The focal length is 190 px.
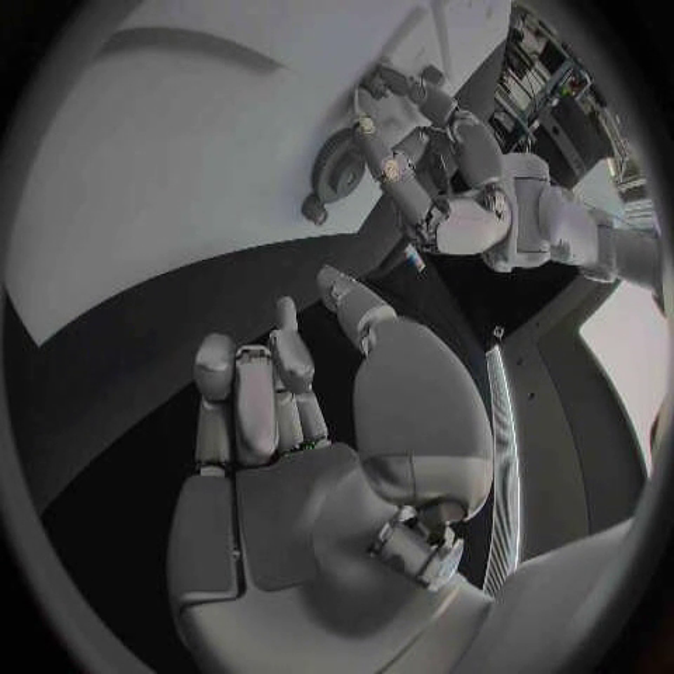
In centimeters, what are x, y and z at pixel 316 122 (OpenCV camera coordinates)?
(-1.1, -12.5, 10.5)

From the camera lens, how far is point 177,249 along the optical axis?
101 millimetres

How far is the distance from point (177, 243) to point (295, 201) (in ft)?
0.345

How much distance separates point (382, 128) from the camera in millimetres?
150

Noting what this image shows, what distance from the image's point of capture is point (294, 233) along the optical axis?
19.2 centimetres

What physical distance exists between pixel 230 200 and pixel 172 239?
0.046m

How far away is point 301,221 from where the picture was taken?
0.184m

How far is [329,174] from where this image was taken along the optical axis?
143 millimetres

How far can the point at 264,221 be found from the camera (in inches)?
5.86

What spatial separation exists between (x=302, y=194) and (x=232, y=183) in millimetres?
72

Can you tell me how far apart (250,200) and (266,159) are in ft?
0.093

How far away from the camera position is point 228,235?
13.0 centimetres

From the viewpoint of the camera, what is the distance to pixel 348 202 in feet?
0.756

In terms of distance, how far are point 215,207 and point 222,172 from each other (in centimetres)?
2.2

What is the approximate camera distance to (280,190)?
0.444 feet

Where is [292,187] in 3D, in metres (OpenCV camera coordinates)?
(-0.034, -0.102, 0.142)

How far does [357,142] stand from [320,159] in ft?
0.106

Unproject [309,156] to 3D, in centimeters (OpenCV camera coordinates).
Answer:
(-1.8, -11.7, 12.7)
